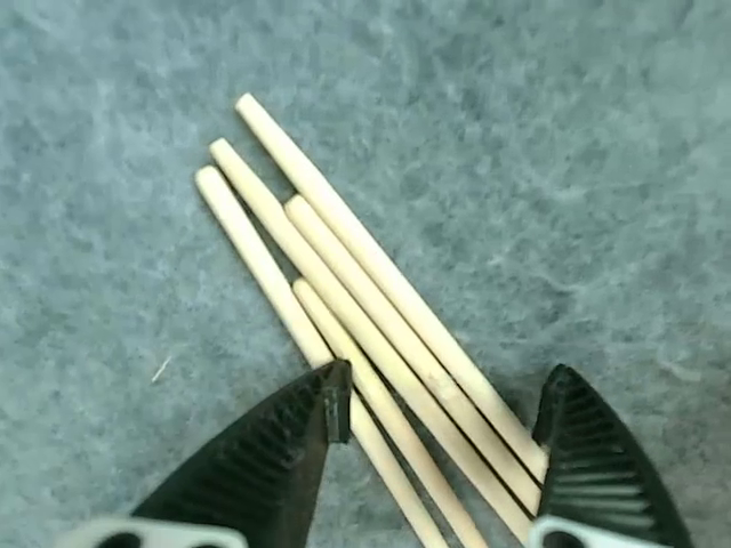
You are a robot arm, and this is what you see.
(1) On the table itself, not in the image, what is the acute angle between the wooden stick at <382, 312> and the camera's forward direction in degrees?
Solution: 42
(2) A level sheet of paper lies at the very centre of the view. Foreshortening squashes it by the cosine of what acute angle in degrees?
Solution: 21
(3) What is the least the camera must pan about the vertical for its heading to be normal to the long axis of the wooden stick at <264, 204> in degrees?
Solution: 53
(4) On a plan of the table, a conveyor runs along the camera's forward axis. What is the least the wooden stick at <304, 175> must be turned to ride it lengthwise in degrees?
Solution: 42
